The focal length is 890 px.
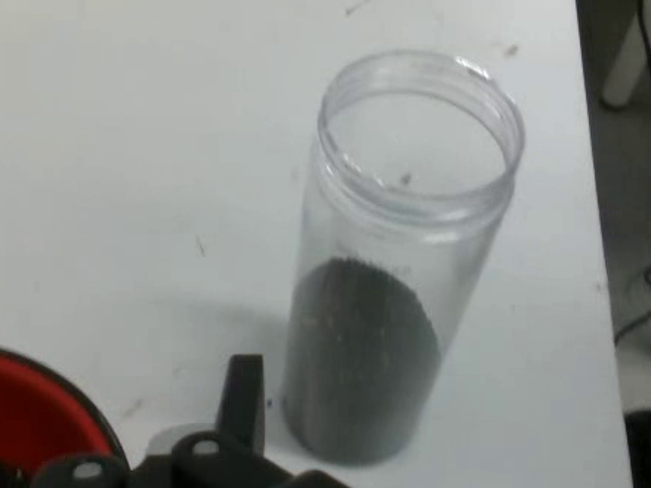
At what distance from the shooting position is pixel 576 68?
0.564m

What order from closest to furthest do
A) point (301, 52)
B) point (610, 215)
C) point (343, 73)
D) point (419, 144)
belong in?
point (343, 73) < point (419, 144) < point (301, 52) < point (610, 215)

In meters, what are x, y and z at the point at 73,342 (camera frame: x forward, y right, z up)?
(0.410, -0.116, -0.045)

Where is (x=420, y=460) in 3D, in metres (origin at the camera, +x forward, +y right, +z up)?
(0.391, 0.042, -0.096)

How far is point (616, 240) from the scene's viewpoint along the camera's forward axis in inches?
46.84

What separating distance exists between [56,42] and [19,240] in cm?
14.7

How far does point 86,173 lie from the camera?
1.551ft

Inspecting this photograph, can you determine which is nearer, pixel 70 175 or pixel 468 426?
pixel 468 426

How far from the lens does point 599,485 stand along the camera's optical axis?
39.2cm

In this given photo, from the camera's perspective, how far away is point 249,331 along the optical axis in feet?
1.387

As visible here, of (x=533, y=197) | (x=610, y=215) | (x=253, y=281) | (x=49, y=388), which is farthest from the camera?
(x=610, y=215)

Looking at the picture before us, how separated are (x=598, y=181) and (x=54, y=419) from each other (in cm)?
104.8

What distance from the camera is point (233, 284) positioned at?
439mm

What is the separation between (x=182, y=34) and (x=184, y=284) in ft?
0.604

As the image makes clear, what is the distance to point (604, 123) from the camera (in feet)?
4.343

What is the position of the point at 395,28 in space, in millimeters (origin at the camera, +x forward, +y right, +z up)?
(570, 44, 135)

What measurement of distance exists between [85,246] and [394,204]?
0.238 meters

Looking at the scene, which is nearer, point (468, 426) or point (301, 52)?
point (468, 426)

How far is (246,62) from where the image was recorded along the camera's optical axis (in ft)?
1.763

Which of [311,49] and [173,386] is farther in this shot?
[311,49]

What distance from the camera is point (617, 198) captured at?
1236 millimetres

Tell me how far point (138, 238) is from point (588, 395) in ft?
0.759

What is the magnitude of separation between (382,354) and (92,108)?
0.870 ft
